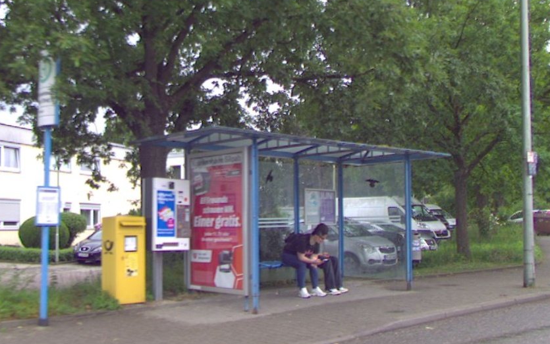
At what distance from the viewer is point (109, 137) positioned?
717 inches

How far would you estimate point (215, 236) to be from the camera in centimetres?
956

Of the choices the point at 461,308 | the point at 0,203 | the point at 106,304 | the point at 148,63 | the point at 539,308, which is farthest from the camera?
the point at 0,203

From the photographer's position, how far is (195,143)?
1005cm

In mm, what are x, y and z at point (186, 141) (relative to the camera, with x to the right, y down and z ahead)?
(-1395, -456, 10150)

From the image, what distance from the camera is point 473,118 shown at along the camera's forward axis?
20167mm

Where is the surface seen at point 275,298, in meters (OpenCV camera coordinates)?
(-0.02, 1.88, 10.17)

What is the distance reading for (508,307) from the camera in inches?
392

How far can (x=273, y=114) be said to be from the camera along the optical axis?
59.4 ft

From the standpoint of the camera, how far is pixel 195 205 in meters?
9.87

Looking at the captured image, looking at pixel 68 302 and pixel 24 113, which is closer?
pixel 68 302

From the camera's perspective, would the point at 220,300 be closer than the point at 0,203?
Yes

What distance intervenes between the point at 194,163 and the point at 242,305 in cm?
222

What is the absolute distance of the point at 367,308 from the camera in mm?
9094

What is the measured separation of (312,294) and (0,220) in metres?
22.5

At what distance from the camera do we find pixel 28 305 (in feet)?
26.1

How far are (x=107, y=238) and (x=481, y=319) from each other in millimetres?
5108

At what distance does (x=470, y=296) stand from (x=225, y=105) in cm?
696

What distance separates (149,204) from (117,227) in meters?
0.66

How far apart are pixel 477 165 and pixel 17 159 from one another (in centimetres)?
2045

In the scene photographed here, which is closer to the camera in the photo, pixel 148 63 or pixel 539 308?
pixel 539 308

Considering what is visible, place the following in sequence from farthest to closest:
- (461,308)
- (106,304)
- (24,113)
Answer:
1. (24,113)
2. (461,308)
3. (106,304)

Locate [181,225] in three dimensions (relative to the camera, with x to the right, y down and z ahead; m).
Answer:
(-1.40, 0.76, 9.57)
